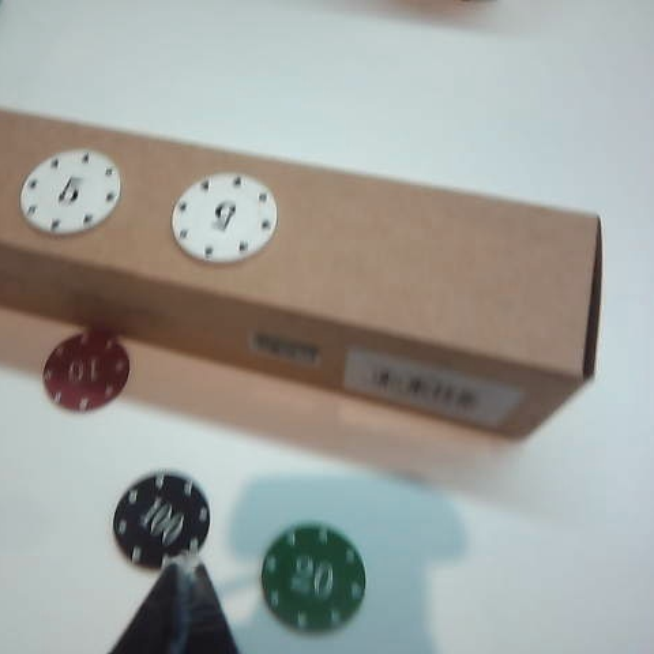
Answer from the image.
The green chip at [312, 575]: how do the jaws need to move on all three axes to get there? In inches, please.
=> right: 1.3 inches; down: 4.7 inches; forward: 3.5 inches
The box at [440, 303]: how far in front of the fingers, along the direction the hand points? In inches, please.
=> roughly 4.6 inches
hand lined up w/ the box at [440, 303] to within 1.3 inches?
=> no
